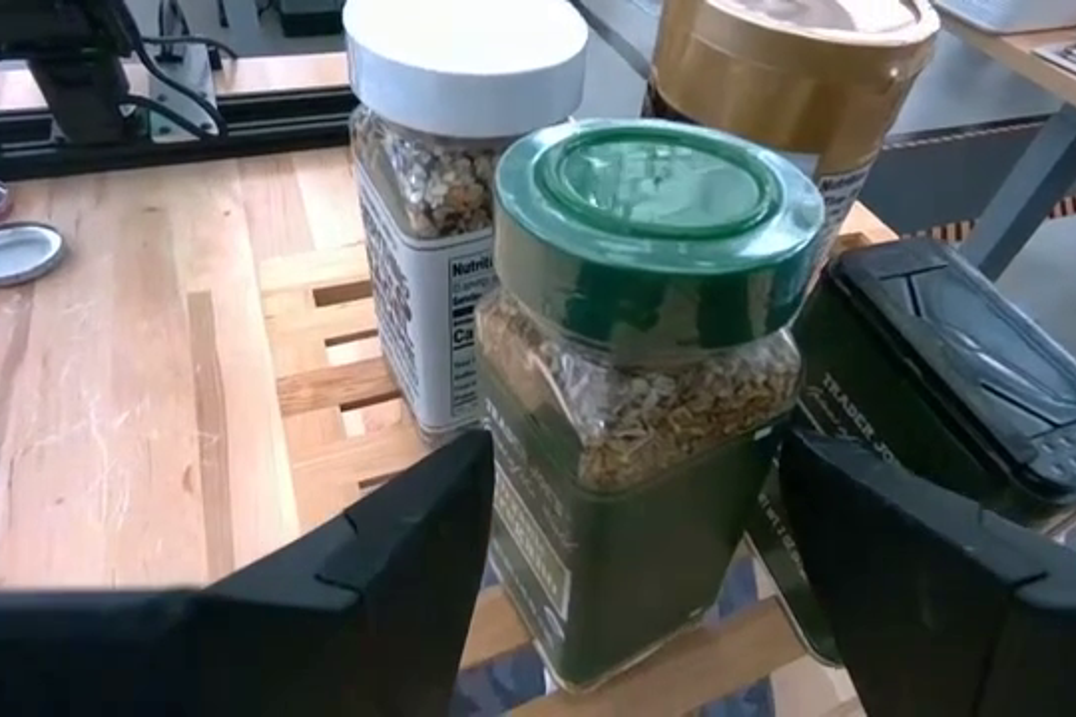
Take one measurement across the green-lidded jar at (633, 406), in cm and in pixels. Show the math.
Real size ≈ 4.7 cm
Edges: (481, 387), (781, 426)
Apparent size = √((781 - 481)² + (426 - 387)²) = 303 px
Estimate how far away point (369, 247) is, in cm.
15.9
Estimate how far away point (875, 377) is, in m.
0.120
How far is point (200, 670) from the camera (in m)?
0.038
